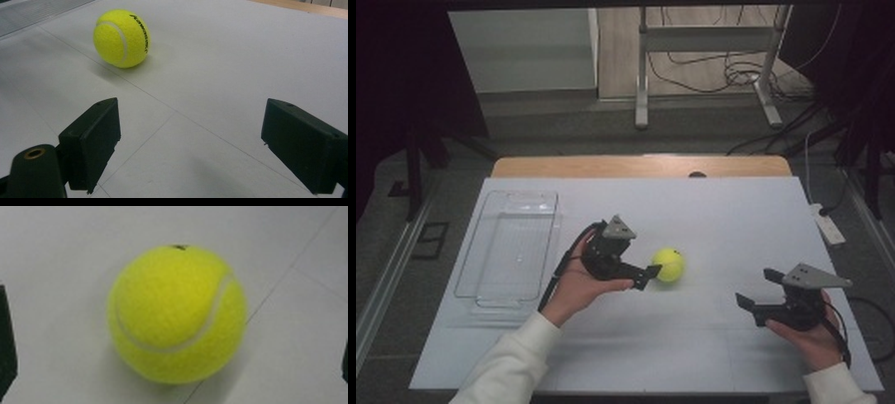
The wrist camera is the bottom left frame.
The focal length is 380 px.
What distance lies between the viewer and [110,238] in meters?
0.254

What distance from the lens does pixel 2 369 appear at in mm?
89

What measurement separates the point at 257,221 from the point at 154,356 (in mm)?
164

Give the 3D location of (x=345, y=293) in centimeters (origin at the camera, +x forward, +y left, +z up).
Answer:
(26.0, -11.3, 0.7)

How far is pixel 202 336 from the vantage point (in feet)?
0.520

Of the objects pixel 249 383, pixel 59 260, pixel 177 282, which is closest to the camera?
pixel 177 282

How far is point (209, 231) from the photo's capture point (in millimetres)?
272

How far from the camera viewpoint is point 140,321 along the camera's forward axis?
0.159 meters

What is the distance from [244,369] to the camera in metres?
0.215

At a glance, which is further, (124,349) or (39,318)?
(39,318)

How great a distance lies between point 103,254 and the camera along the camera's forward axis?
0.245 metres

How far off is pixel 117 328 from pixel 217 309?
45mm

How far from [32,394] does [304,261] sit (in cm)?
19.6

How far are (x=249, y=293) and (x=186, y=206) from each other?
8.3 cm

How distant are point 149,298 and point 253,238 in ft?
0.466

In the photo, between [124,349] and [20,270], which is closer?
[124,349]

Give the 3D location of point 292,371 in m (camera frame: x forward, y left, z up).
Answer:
(0.219, -0.067, -0.038)

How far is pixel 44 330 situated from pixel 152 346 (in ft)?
0.258

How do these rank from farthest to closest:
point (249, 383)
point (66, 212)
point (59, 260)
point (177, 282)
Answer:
1. point (66, 212)
2. point (59, 260)
3. point (249, 383)
4. point (177, 282)

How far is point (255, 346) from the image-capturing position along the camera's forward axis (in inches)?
8.84

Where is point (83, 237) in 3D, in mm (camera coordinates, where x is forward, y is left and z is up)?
(250, 59, 44)

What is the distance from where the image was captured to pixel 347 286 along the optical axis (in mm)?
264

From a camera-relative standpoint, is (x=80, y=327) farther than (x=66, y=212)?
No
